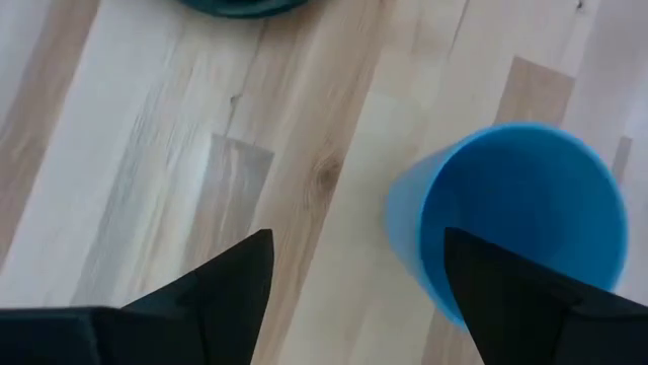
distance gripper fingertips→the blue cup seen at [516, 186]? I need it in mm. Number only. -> 97
